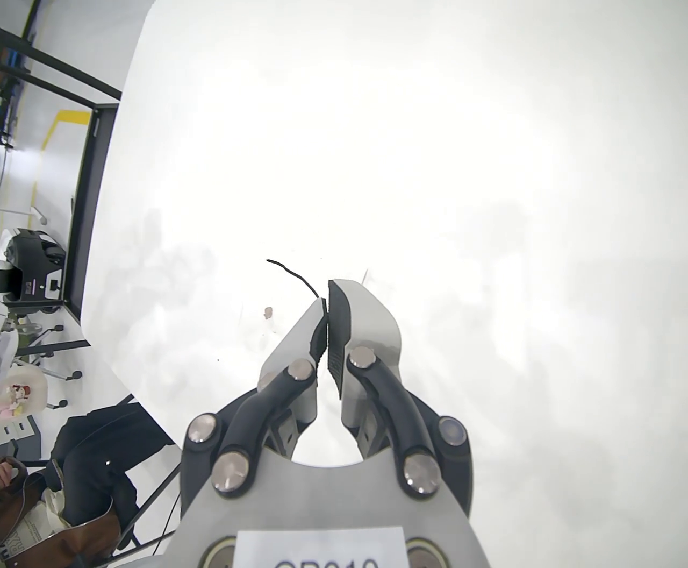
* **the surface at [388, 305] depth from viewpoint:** 0.210 meters
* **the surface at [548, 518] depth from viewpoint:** 0.159 meters
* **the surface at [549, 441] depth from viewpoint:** 0.161 meters
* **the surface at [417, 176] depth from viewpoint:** 0.199 meters
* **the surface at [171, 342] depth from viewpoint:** 0.334 meters
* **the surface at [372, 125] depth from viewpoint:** 0.216 meters
